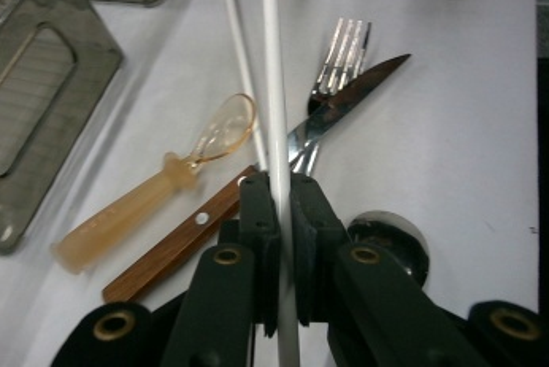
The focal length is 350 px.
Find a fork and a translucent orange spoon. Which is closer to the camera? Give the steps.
Fork: pixel (340, 70), depth ≈ 20.2 cm
Translucent orange spoon: pixel (88, 243), depth ≈ 17.3 cm
Compare the depths: 17.3 < 20.2
Answer: translucent orange spoon
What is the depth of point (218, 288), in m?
0.062
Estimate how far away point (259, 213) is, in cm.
8.7
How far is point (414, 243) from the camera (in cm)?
15.3
